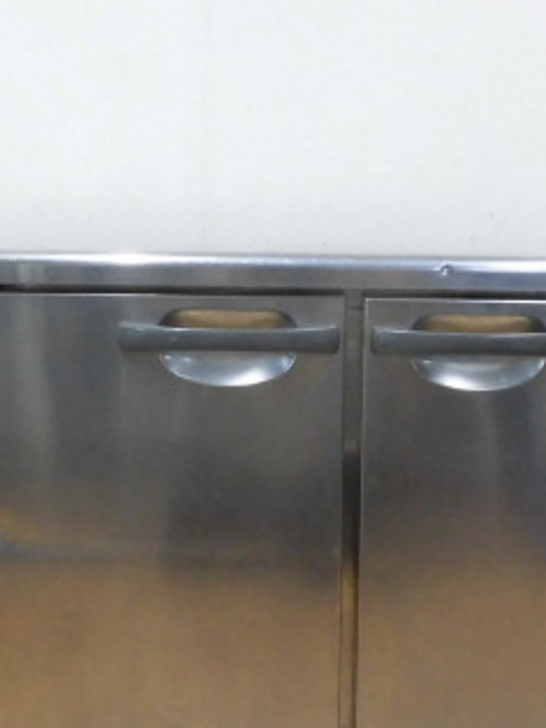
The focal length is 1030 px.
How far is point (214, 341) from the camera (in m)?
1.19
